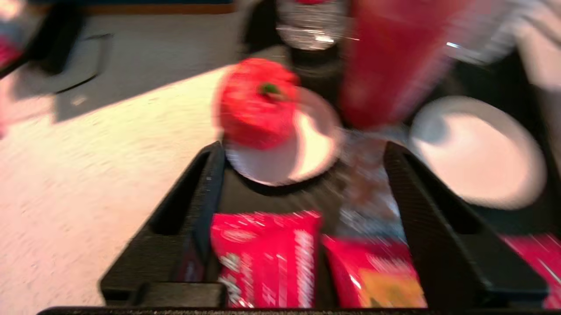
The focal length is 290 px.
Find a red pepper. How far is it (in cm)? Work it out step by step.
Location: (260, 92)
Endpoints: (252, 147), (265, 59)
Size in the image = sqrt((265 - 252)^2 + (147 - 59)^2) = 89 px
True size: about 7.8 cm
Distance = focal length * true size / size in the image = 290 * 7.8 / 89 = 25.4 cm
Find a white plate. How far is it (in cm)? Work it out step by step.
Location: (283, 165)
Endpoints: (246, 177), (335, 113)
Size in the image = sqrt((335 - 246)^2 + (177 - 113)^2) = 110 px
True size: about 11.0 cm
Distance = focal length * true size / size in the image = 290 * 11.0 / 110 = 29.0 cm
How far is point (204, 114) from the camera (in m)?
0.32
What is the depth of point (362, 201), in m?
0.24
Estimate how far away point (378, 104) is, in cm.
23.9
